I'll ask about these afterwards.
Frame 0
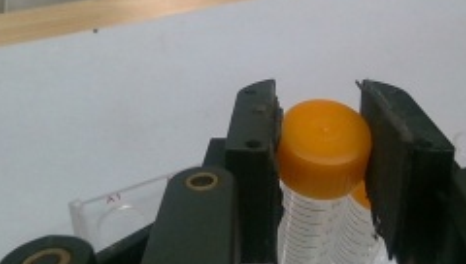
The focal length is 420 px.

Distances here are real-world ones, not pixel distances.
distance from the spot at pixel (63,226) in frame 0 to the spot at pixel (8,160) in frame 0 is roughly 0.069 meters
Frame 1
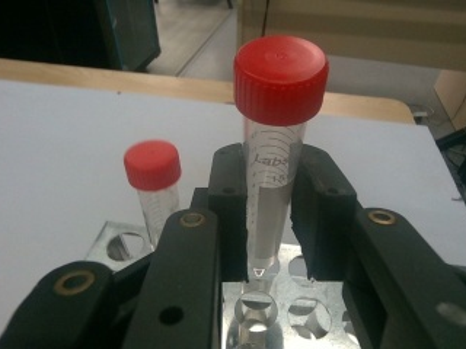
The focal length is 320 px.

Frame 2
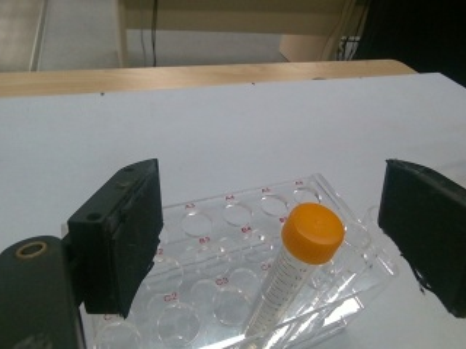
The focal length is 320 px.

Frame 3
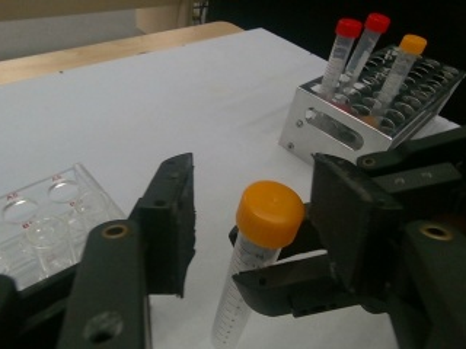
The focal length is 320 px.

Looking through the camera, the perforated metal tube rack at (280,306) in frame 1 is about 0.137 meters away.
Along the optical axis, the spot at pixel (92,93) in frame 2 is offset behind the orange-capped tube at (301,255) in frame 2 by 0.260 meters.
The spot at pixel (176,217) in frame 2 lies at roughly 0.171 meters from the camera.
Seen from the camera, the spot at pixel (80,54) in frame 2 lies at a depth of 1.889 meters.
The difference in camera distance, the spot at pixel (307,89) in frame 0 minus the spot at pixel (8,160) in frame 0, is 0.046 meters.
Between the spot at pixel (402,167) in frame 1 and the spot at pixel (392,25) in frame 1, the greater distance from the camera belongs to the spot at pixel (392,25) in frame 1.
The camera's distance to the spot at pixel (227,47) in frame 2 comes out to 2.219 meters.
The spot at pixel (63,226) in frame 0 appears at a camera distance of 0.249 meters.
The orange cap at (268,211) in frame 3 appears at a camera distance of 0.105 meters.
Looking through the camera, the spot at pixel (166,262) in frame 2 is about 0.151 meters away.
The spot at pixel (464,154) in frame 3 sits 0.135 meters from the camera.
